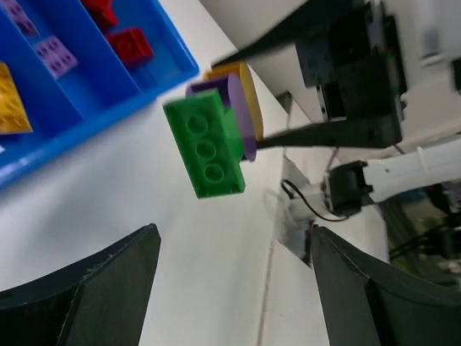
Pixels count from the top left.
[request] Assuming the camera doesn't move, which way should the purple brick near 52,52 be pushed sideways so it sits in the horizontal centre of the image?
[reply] right
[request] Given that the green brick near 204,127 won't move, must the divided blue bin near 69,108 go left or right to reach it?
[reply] right
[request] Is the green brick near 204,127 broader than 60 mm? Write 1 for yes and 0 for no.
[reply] 0
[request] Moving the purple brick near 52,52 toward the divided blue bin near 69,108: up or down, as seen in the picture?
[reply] down
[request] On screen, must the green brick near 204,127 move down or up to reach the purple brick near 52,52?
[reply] up
